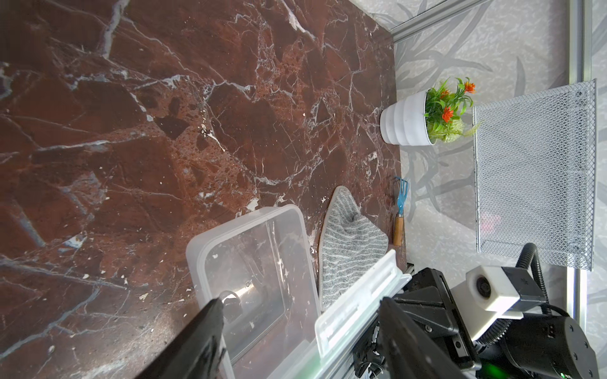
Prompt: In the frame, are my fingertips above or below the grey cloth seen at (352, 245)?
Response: Below

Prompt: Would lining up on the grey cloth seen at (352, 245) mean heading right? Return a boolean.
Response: True

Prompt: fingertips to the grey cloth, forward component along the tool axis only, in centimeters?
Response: 29.3 centimeters

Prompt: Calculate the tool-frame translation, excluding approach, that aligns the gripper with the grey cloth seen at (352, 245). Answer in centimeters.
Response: Right by 11.1 centimeters, then down by 22.1 centimeters

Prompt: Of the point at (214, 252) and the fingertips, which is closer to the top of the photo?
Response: The point at (214, 252)

